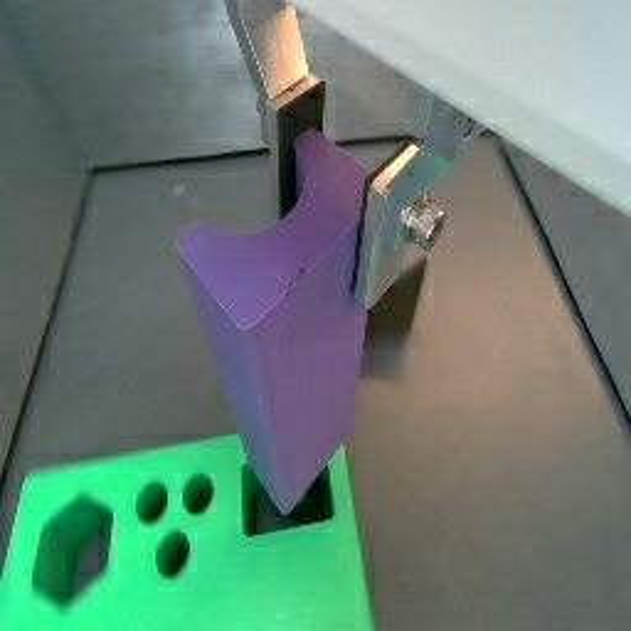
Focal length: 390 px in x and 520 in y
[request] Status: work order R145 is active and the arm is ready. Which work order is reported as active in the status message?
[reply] R145
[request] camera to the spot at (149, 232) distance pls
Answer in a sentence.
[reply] The distance between the camera and the spot at (149, 232) comes out to 44.9 cm.
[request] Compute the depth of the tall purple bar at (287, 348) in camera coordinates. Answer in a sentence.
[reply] The z-distance from the camera to the tall purple bar at (287, 348) is 13.0 cm.
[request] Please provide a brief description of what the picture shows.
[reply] A metal gripper holds a purple block with a concave side above a green board containing round, hexagonal and rectangular holes, on a grey surface.
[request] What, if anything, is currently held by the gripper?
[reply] A purple block with a curved notch
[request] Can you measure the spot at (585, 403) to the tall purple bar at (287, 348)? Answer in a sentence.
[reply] The spot at (585, 403) and the tall purple bar at (287, 348) sit about 33.1 cm from each other.
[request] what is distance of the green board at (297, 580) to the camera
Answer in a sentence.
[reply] From the viewpoint of this photo, the green board at (297, 580) is 23.9 cm away.
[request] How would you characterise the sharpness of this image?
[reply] Slightly soft and grainy
